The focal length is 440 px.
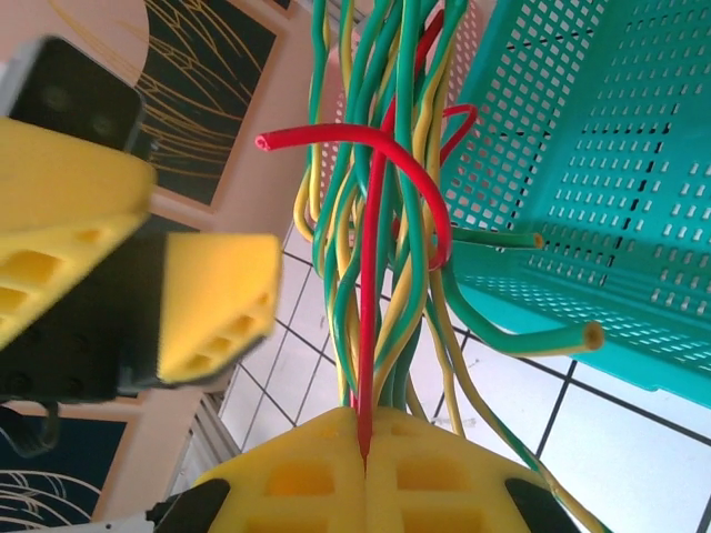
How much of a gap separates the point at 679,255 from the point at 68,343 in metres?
0.351

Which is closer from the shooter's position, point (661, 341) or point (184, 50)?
point (661, 341)

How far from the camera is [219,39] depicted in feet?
2.240

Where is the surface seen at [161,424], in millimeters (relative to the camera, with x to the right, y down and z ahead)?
(-346, 274, 778)

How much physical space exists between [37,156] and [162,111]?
0.647 m

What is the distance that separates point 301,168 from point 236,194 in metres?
0.131

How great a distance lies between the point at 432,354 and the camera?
432 millimetres

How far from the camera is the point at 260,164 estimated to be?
76.1cm

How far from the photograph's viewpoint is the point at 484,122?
355 mm

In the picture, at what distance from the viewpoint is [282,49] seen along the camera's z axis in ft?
2.424

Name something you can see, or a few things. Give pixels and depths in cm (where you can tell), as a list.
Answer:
- red cable (372, 222)
- teal basket (599, 144): 35.7 cm

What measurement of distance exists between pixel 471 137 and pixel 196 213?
0.513m

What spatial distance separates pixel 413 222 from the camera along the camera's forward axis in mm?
87

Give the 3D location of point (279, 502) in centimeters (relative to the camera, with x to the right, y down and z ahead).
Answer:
(-1.0, 3.1, 5.9)

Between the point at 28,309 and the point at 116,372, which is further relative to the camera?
the point at 116,372

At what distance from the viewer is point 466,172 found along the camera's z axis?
14.02 inches

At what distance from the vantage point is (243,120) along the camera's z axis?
0.730 meters
